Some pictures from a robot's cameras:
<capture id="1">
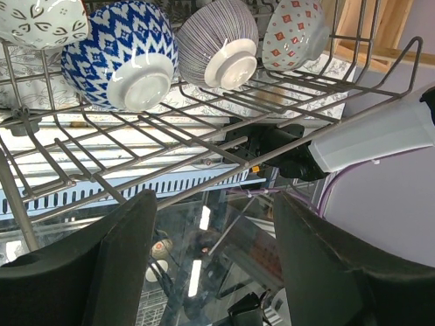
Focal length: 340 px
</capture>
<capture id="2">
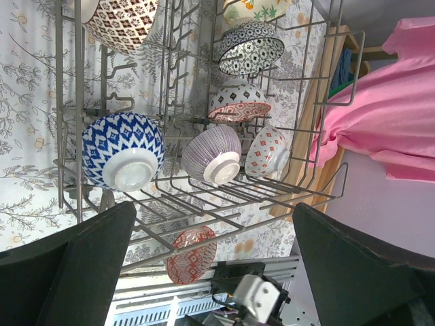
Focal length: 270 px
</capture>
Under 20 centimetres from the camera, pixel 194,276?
No
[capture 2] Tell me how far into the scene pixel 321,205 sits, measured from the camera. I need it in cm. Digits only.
87.0
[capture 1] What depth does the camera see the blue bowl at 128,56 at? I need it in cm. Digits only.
28.8
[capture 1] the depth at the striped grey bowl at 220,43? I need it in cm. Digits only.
35.2
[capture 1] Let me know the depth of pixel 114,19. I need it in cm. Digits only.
28.3
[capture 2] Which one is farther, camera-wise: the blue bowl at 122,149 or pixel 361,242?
blue bowl at 122,149
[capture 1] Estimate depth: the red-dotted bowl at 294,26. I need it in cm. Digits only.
42.5
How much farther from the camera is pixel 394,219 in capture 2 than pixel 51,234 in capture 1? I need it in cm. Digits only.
31.8
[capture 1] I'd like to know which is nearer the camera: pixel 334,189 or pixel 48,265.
pixel 48,265
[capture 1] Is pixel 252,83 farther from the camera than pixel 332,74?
No
